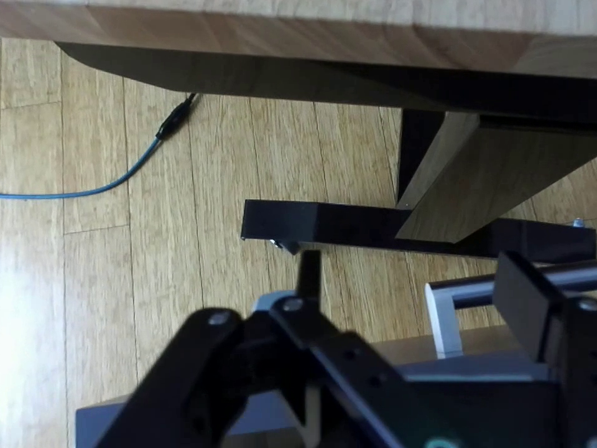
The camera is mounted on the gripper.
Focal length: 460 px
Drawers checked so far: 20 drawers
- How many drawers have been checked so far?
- 20 drawers
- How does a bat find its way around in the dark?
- Many bats make high-pitched sounds and listen for the echoes.
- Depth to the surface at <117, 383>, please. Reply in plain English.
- About 933mm.
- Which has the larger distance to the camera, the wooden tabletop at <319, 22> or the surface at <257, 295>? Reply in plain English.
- Probably the surface at <257, 295>.
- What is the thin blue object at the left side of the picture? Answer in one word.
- Cable
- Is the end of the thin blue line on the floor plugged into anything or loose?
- Loose, not plugged in
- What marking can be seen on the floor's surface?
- The floor has a streaky wood grain with thin dark lines between the boards.
